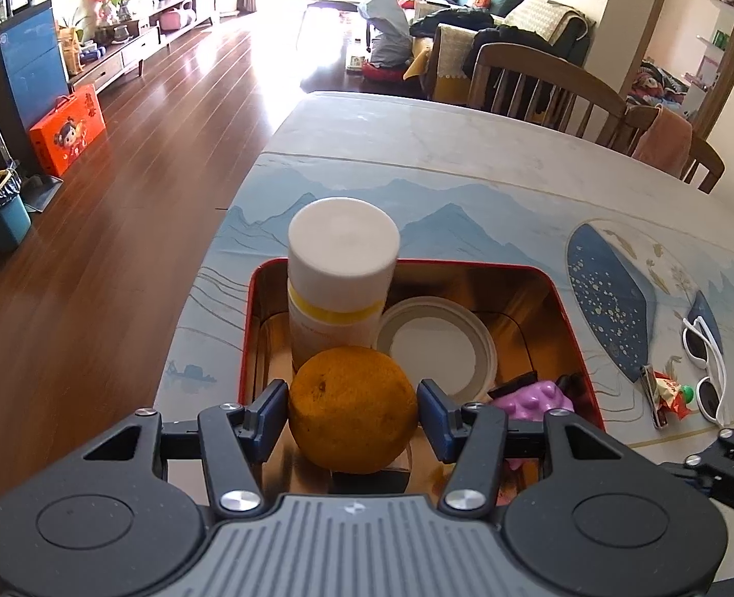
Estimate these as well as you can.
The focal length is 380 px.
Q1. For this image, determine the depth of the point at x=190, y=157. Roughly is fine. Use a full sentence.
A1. The image puts the point at x=190, y=157 at a depth of 1.58 m.

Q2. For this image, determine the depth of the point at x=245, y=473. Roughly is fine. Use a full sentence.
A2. In camera coordinates, the point at x=245, y=473 has a depth of 0.07 m.

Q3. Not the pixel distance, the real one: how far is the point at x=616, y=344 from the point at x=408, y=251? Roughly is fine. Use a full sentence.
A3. A straight line from the point at x=616, y=344 to the point at x=408, y=251 would be 0.20 m long.

